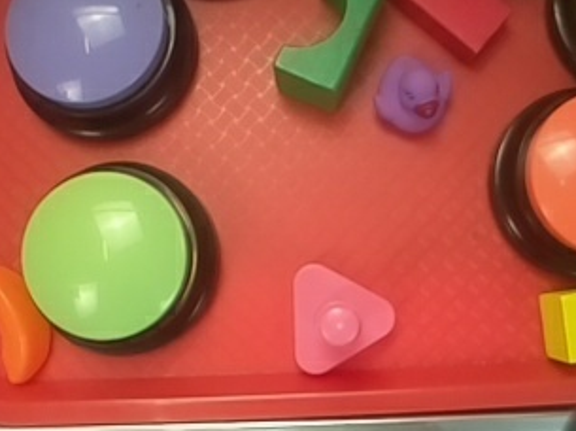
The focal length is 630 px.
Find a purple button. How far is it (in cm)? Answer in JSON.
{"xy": [95, 29], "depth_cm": 27.3}
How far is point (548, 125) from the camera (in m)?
0.268
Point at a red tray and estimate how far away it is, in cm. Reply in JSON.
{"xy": [265, 365], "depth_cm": 29.9}
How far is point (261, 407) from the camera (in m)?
0.287
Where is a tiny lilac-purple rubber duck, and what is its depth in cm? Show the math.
Location: (412, 95)
Opposite edges: (397, 129), (427, 64)
Size in the image = √((427 - 397)² + (129 - 64)²) = 72 px
Real size ≈ 3.2 cm
Distance from the camera = focal length · real size / size in the image = 630 · 3.2 / 72 = 28.0 cm
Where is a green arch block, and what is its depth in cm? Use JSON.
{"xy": [355, 29], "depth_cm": 27.4}
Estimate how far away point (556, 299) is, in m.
0.280
